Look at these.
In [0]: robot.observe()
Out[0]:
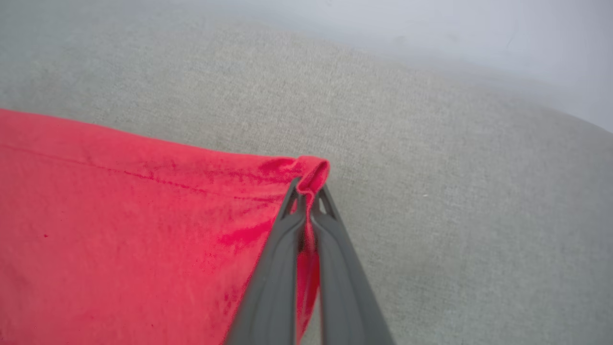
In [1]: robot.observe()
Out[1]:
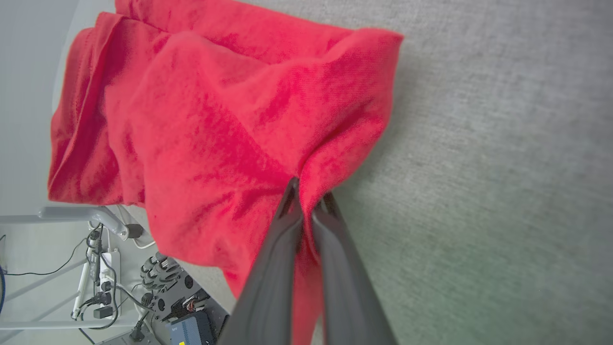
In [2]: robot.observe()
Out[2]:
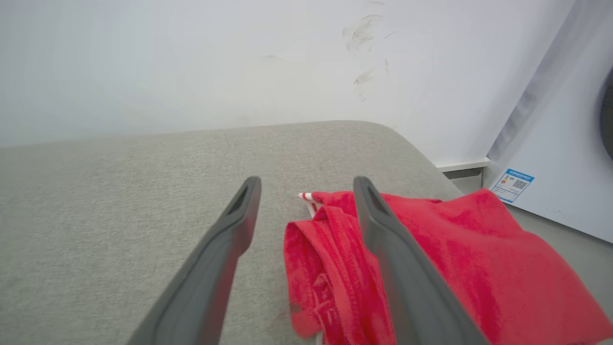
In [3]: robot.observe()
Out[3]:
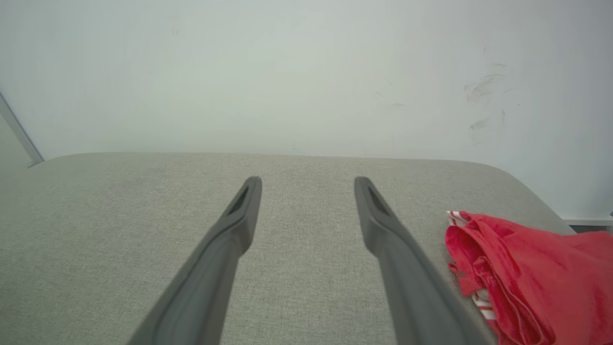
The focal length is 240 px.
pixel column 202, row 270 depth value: 6.3 cm
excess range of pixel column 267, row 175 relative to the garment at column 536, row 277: 22.4 cm
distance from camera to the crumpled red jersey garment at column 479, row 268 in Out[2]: 14.9 cm
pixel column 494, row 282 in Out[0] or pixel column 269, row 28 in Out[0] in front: pixel column 494, row 282 in Out[0]
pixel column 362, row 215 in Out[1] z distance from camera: 10.8 cm
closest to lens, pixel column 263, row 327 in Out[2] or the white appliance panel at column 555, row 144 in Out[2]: pixel column 263, row 327 in Out[2]
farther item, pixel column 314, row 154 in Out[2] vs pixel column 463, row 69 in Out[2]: pixel column 463, row 69 in Out[2]
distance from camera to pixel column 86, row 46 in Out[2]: 38.9 cm
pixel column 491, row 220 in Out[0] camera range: 20.2 cm
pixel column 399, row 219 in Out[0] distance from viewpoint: 19.8 cm
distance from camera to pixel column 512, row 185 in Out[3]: 40.4 cm
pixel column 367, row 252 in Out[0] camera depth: 18.9 cm
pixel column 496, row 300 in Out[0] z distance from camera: 18.2 cm
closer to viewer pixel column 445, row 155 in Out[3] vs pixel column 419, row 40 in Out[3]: pixel column 419, row 40 in Out[3]
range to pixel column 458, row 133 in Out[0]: 23.0 cm
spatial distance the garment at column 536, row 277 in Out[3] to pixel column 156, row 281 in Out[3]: 37.8 cm
